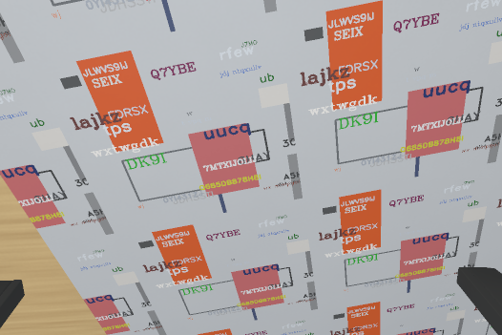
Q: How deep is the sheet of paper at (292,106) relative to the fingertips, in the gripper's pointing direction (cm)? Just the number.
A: 2.7
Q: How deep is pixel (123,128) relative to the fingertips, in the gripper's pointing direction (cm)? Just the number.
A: 2.6
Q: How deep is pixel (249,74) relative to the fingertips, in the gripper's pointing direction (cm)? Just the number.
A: 2.4
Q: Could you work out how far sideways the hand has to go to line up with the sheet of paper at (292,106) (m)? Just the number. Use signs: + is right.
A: 0.015
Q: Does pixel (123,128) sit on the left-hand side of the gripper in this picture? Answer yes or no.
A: Yes
